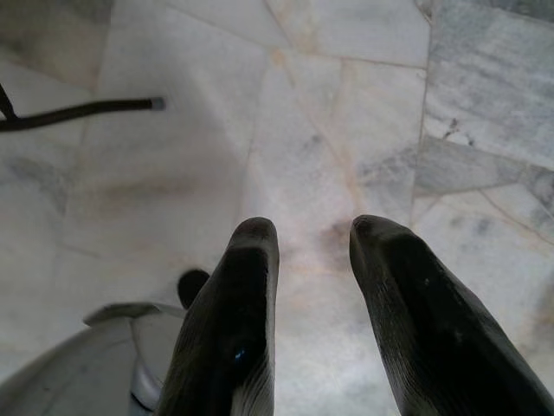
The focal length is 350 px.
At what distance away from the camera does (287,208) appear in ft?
2.219

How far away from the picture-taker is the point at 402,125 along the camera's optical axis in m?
0.696

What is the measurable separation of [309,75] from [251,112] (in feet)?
0.463

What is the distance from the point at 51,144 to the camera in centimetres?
70.5

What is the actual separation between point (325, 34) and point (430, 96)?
10.02 inches

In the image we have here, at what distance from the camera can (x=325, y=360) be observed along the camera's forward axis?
641 millimetres

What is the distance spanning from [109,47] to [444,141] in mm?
740

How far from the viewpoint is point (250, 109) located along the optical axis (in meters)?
0.701

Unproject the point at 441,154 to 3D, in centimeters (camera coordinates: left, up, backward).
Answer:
(-33.1, 9.6, -69.1)

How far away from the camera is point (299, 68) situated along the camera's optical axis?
0.714m

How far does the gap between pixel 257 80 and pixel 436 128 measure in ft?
1.231

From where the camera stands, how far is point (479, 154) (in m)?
0.691

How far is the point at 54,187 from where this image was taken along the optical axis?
26.98 inches

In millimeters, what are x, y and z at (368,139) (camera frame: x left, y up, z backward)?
(-184, 125, -692)

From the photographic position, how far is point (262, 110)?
701 millimetres

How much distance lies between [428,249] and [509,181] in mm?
752

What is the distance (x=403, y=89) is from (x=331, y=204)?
0.280 meters

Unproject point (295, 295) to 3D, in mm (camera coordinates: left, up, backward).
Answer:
(-37, -174, -656)
